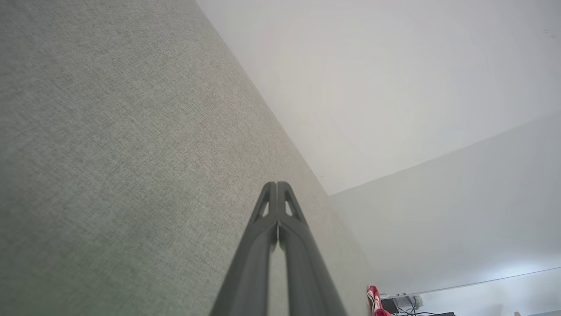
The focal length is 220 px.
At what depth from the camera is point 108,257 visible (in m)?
0.121

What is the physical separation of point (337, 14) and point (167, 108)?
476mm

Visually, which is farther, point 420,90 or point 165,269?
point 420,90

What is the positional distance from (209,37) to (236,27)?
250 mm

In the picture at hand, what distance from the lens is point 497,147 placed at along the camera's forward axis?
1.953ft

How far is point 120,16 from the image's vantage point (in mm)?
194

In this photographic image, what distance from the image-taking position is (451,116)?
58.0cm

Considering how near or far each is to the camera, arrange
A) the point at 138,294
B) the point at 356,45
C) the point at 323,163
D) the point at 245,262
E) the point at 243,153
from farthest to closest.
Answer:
the point at 323,163 > the point at 356,45 > the point at 243,153 > the point at 138,294 > the point at 245,262

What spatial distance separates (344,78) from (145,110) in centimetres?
52.0

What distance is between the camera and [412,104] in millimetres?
583

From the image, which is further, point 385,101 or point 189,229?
point 385,101

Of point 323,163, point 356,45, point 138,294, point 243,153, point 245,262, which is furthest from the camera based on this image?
point 323,163

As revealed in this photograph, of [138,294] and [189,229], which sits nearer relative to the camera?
[138,294]

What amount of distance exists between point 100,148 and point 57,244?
60 mm

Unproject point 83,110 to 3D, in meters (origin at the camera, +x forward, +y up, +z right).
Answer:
(0.136, 0.025, -0.129)

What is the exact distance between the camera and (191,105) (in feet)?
0.726

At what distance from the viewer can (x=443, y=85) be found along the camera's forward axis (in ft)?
1.782

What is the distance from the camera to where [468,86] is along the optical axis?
20.92 inches

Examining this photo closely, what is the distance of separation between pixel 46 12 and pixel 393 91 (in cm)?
64.4

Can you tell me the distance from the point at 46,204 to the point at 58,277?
3.8 cm

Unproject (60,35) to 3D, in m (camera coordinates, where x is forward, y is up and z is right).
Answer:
(0.141, 0.079, -0.153)

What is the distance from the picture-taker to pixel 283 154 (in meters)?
0.368

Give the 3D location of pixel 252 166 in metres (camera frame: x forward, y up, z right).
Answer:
(0.268, -0.021, -0.033)
